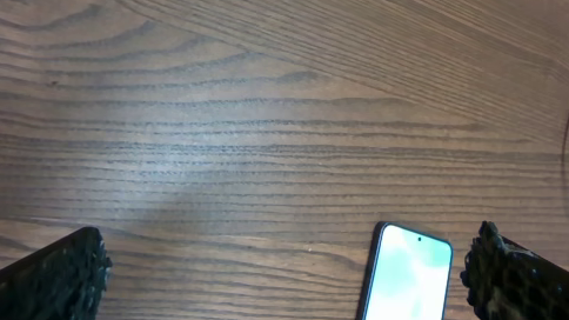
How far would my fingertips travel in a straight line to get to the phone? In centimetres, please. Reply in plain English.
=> From the end effector fingertips to the phone it is 22.3 cm.
